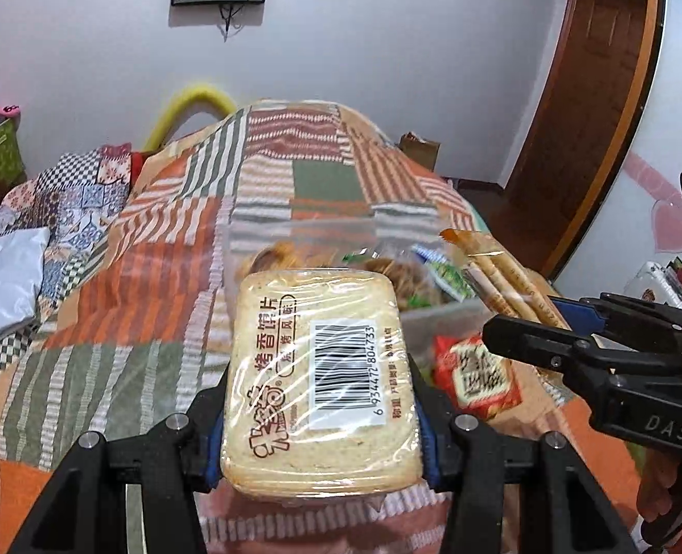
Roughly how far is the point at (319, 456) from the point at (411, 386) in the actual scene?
Looks like 3.4 centimetres.
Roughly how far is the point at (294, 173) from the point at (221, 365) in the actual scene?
Looks like 33.9 centimetres.
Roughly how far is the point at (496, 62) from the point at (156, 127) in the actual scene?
Looks like 194.4 centimetres.
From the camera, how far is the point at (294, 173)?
Its depth is about 48.1 centimetres.
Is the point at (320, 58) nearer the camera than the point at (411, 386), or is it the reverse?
That's the point at (411, 386).
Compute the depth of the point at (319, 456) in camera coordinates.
7.1 centimetres, roughly.
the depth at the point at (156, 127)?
That's 116.0 centimetres.
